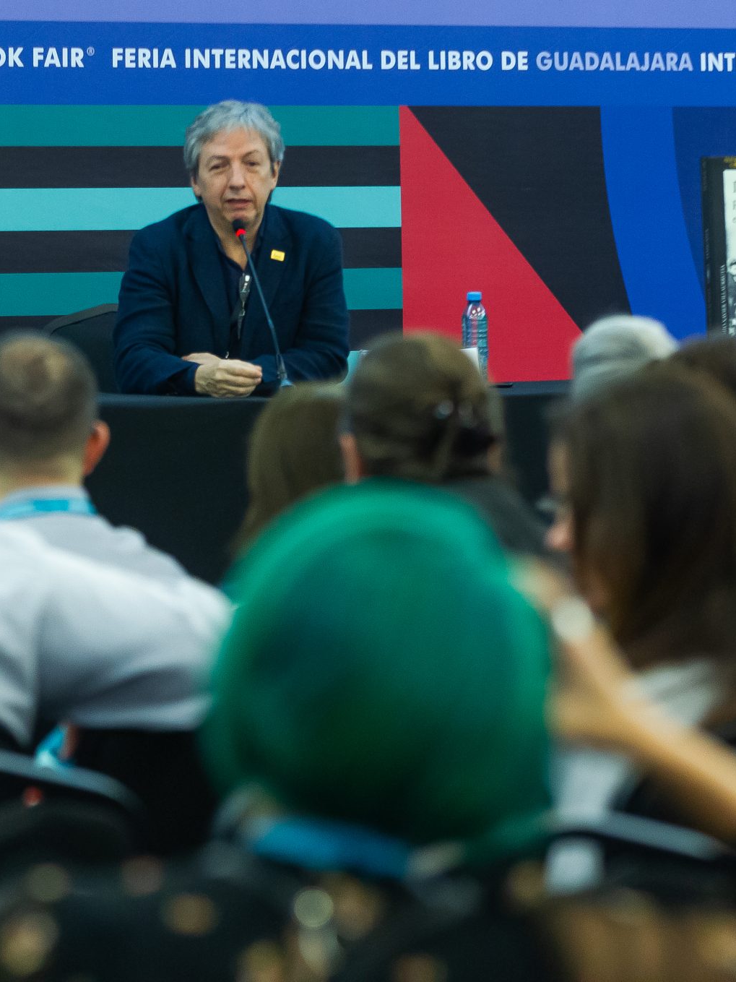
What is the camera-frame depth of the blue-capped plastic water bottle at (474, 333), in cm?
1052.3
